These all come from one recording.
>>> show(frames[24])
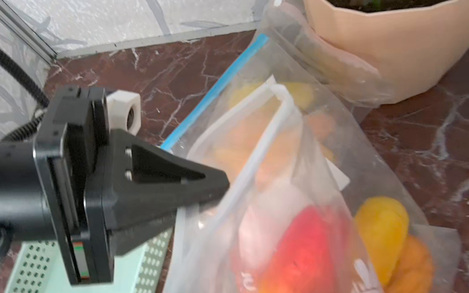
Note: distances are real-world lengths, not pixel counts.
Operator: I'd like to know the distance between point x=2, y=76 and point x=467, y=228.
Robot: 94.3 centimeters
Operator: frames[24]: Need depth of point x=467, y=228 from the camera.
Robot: 41.0 centimeters
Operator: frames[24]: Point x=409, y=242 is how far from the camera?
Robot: 36.7 centimeters
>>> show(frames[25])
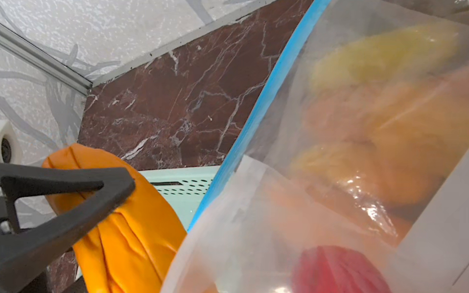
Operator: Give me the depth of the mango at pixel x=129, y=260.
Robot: 15.5 centimeters
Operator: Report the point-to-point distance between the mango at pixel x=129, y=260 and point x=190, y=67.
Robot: 47.7 centimeters
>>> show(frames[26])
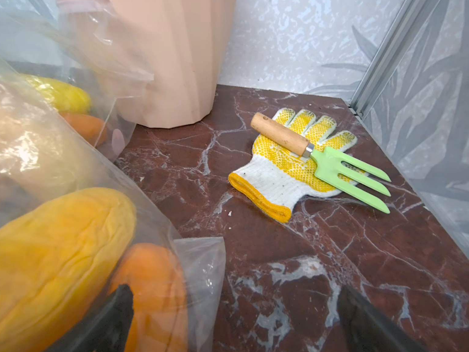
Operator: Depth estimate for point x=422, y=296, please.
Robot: 18.1 centimeters
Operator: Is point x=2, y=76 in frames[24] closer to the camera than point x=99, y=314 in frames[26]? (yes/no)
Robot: no
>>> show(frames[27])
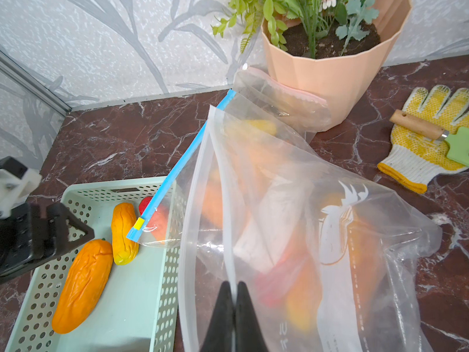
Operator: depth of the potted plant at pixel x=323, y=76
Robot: 27.8 centimeters
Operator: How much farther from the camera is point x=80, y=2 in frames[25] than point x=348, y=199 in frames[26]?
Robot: 35.3 centimeters
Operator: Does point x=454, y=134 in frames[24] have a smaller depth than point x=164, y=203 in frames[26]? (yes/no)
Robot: no
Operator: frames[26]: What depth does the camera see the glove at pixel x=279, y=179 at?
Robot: 23.3 centimeters
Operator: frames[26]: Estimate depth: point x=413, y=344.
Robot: 6.3 centimeters
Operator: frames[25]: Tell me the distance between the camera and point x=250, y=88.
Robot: 50.5 centimeters
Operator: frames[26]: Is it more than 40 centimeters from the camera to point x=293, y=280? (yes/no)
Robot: no
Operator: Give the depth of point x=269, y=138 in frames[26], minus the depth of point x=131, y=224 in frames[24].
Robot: 13.0 centimeters
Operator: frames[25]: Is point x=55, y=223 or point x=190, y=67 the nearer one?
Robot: point x=55, y=223
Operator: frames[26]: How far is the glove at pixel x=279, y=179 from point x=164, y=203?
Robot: 12.6 centimeters
